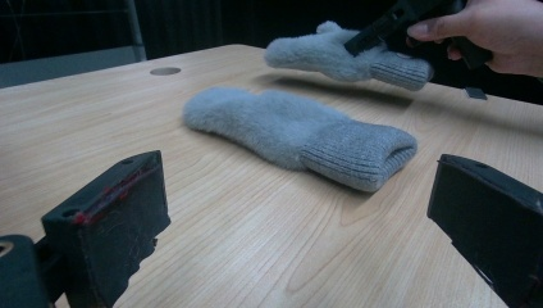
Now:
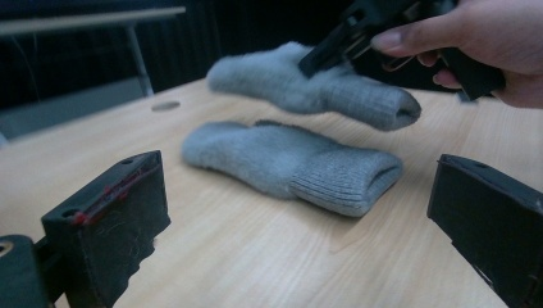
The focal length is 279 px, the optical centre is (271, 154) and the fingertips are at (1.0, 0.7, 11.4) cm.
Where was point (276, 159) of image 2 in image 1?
[287, 128]
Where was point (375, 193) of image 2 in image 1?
[389, 170]
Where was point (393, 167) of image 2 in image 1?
[408, 147]
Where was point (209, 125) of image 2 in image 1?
[214, 89]
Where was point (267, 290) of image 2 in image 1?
[274, 256]
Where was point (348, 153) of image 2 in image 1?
[365, 126]
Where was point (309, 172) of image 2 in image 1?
[322, 142]
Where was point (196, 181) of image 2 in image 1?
[198, 145]
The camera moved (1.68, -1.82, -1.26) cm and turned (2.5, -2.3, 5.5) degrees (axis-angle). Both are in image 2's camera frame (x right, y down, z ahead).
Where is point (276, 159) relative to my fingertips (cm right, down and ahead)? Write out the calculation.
In image 1: (287, 128)
Lens distortion: small
Without the rotation = (287, 128) rotated by (-2.5, 2.3, -5.5) degrees = (296, 138)
Parallax in y = 138 − 159 = -21 px
Pixels from centre = 138 − 154 = -16 px
Depth = (focal length × move down − pixels from centre × move ahead) / parallax = (279 × (-1.82) − (-16) × (-1.26)) / (-21) = (-507.78 − 20.16) / (-21) = -527.94 / (-21) = 25.1 cm
Right of the camera = (x − centre x) × depth / focal length = (276 − 271) × 25.1 / 279 = 0.4 cm
Down from the camera = (y − centre y) × depth / focal length = (159 − 154) × 25.1 / 279 = 0.4 cm
From the fingertips = (right, down, depth) − fingertips = (0.4, 0.4, 25.1) − (1.0, 0.7, 11.4) = (-0.6, -0.3, 13.7) cm
Would the fingertips close on that exact spot? no
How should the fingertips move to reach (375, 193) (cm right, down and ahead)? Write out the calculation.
In image 1: (389, 170)
Lens distortion: small
Without the rotation = (389, 170) rotated by (-2.5, 2.3, -5.5) degrees = (404, 170)
Parallax in x = 404 − 375 = 29 px
Pixels from centre = 404 − 271 = 133 px
Depth = (focal length × move right − pixels from centre × move ahead) / parallax = (279 × 1.68 − 133 × (-1.26)) / 29 = (468.72 − (-167.58)) / 29 = 636.3 / 29 = 21.9 cm
Right of the camera = (x − centre x) × depth / focal length = (375 − 271) × 21.9 / 279 = 8.2 cm
Down from the camera = (y − centre y) × depth / focal length = (193 − 154) × 21.9 / 279 = 3.1 cm
From the fingertips = (right, down, depth) − fingertips = (8.2, 3.1, 21.9) − (1.0, 0.7, 11.4) = (7.2, 2.4, 10.5) cm
Would the fingertips close on that exact spot? no
